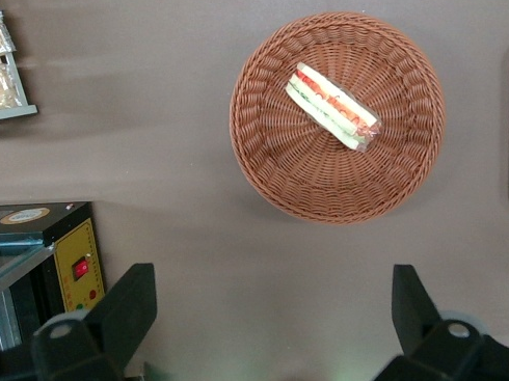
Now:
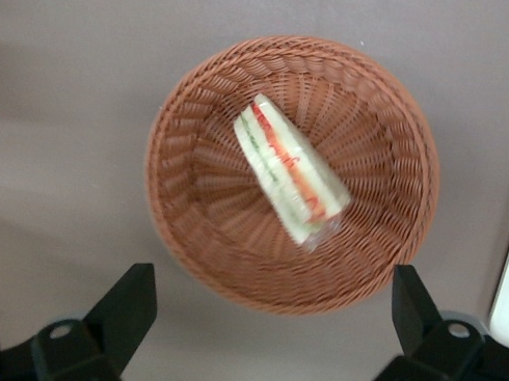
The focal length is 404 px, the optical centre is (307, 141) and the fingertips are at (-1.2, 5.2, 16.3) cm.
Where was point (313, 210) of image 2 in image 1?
[357, 124]
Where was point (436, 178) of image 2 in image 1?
[441, 92]
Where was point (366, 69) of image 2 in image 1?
[370, 25]
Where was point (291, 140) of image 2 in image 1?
[330, 86]
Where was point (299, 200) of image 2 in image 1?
[347, 121]
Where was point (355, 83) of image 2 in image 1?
[365, 39]
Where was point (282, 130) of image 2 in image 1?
[322, 81]
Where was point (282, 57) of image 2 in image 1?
[309, 32]
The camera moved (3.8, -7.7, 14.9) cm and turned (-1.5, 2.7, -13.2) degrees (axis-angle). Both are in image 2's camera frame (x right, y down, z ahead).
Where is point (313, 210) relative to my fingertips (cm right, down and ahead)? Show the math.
Same point in image 1: (357, 124)
Lens distortion: small
With the camera's turn undone = (357, 124) rotated by (1.5, -2.7, 13.2) degrees = (342, 123)
Parallax in y = 123 - 210 = -87 px
Pixels from centre = 123 - 141 = -18 px
Depth = (focal length * move down - pixels from centre * move ahead) / parallax = (404 * (-7.7) - (-18) * 14.9) / (-87) = (-3110.8 - (-268.2)) / (-87) = -2842.6 / (-87) = 32.7 cm
Right of the camera = (x - centre x) * depth / focal length = (313 - 307) * 32.7 / 404 = 0.5 cm
Down from the camera = (y - centre y) * depth / focal length = (210 - 141) * 32.7 / 404 = 5.6 cm
Offset = (right, down, depth) - fingertips = (0.5, 5.6, 32.7) - (-1.2, 5.2, 16.3) = (1.7, 0.4, 16.4) cm
Would the fingertips close on that exact spot? no
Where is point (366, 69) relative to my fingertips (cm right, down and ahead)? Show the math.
Same point in image 1: (370, 25)
Lens distortion: small
With the camera's turn undone = (370, 25) rotated by (1.5, -2.7, 13.2) degrees = (377, 30)
Parallax in y = 30 - 69 = -39 px
Pixels from centre = 30 - 141 = -111 px
Depth = (focal length * move down - pixels from centre * move ahead) / parallax = (404 * (-7.7) - (-111) * 14.9) / (-39) = (-3110.8 - (-1653.9)) / (-39) = -1456.9 / (-39) = 37.4 cm
Right of the camera = (x - centre x) * depth / focal length = (366 - 307) * 37.4 / 404 = 5.5 cm
Down from the camera = (y - centre y) * depth / focal length = (69 - 141) * 37.4 / 404 = -6.7 cm
Offset = (right, down, depth) - fingertips = (5.5, -6.7, 37.4) - (-1.2, 5.2, 16.3) = (6.7, -11.9, 21.1) cm
Would the fingertips close on that exact spot? no
